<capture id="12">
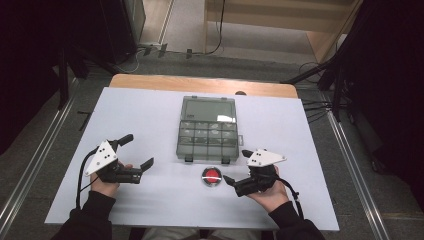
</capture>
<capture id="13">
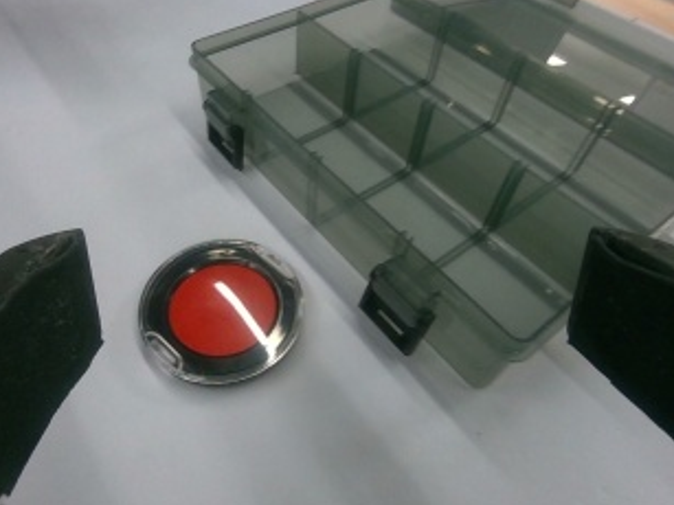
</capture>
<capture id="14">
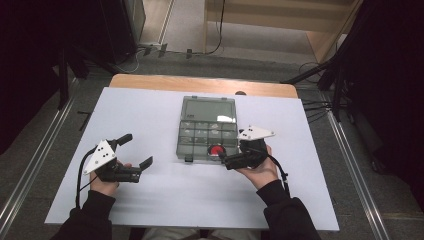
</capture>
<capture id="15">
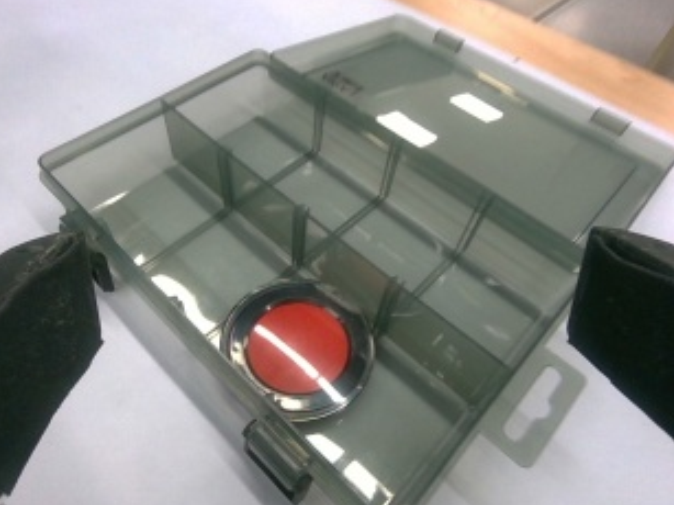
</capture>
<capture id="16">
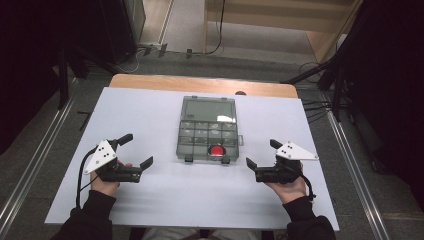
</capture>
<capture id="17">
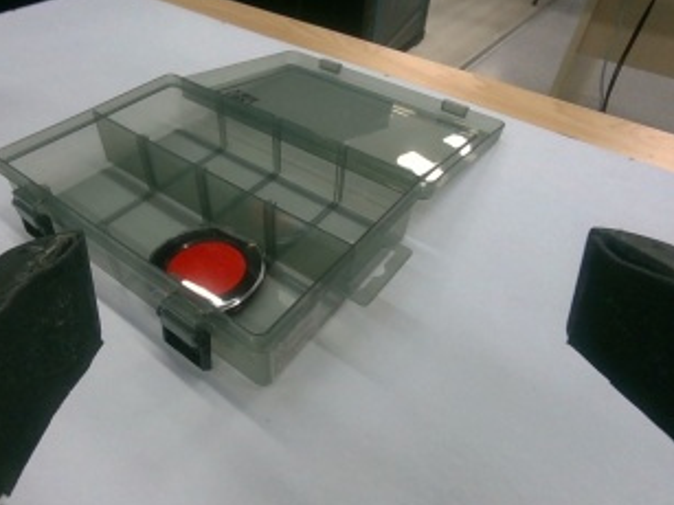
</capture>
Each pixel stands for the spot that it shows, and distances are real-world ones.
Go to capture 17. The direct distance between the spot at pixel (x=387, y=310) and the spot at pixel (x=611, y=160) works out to 22.1 cm.
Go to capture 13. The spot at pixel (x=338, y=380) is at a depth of 17.2 cm.
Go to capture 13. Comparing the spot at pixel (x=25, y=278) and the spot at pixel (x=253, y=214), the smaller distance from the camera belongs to the spot at pixel (x=25, y=278).
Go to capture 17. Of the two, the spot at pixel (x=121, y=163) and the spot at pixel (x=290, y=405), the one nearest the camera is the spot at pixel (x=290, y=405).
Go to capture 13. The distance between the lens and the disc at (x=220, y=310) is 17.9 cm.
